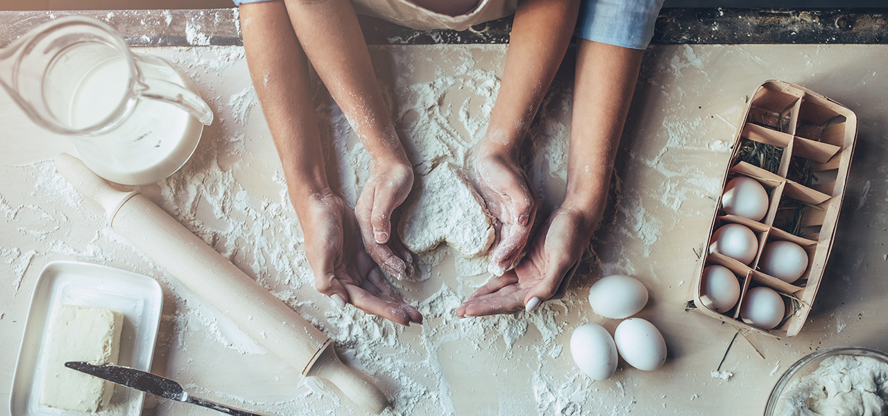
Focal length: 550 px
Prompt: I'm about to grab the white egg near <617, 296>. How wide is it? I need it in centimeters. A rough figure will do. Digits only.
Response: 4

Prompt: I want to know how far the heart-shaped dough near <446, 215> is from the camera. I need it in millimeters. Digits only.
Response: 556

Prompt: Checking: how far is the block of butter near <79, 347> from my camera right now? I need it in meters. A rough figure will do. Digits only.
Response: 0.55

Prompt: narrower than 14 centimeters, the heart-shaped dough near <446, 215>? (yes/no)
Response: yes

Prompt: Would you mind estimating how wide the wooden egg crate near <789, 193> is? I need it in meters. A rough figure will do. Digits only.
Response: 0.12

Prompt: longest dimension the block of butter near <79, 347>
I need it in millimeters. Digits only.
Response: 104

